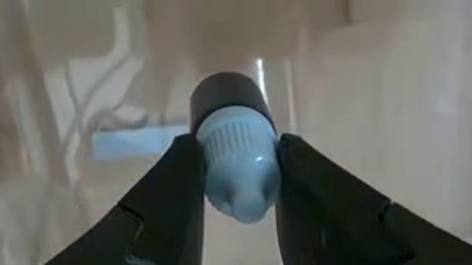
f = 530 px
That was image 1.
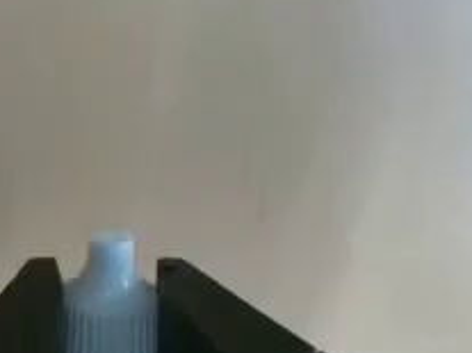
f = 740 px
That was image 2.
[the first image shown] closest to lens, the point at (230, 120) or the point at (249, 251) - The point at (230, 120)
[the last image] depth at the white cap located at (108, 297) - 10 centimetres
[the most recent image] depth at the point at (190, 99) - 13 centimetres
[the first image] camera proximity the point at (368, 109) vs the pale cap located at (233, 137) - The pale cap located at (233, 137)
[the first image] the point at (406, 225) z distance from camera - 7 centimetres
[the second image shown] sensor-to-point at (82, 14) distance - 12 centimetres
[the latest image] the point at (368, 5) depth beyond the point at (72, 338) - 4 centimetres
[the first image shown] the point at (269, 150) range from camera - 10 centimetres
